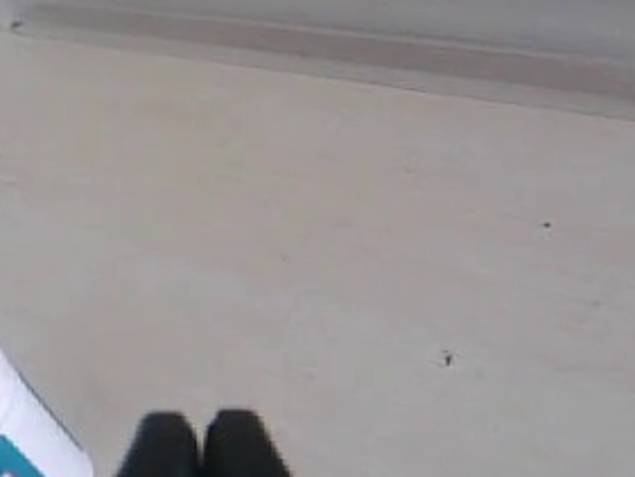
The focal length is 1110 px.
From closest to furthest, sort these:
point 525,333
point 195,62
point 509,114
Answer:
point 525,333, point 509,114, point 195,62

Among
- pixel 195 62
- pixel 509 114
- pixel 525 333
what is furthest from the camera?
pixel 195 62

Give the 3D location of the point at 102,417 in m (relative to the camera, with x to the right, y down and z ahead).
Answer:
(-0.065, 0.054, 0.334)

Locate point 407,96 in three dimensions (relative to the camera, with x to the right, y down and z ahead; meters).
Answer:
(0.031, -0.050, 0.390)

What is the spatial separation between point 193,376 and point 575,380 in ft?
0.361

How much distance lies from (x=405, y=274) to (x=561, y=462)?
3.02 inches

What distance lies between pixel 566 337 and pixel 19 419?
5.68 inches

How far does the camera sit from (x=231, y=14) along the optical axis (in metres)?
0.448

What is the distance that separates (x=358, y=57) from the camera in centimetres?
41.0

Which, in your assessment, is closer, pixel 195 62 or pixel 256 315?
pixel 256 315

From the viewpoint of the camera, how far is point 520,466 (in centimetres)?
28.4

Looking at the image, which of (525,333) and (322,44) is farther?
(322,44)

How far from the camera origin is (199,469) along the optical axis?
0.102 meters

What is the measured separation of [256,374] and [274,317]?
0.021 meters

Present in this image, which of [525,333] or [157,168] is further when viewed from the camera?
[157,168]

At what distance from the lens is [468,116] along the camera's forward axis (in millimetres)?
374

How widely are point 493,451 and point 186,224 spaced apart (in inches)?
5.50

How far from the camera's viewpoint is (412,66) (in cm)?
39.7

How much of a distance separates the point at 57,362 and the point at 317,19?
0.165m

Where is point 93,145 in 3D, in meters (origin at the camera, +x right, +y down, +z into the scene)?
(-0.087, -0.036, 0.427)

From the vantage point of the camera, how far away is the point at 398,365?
31.5cm

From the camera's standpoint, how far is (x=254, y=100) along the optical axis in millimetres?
415

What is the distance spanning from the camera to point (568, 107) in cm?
36.2
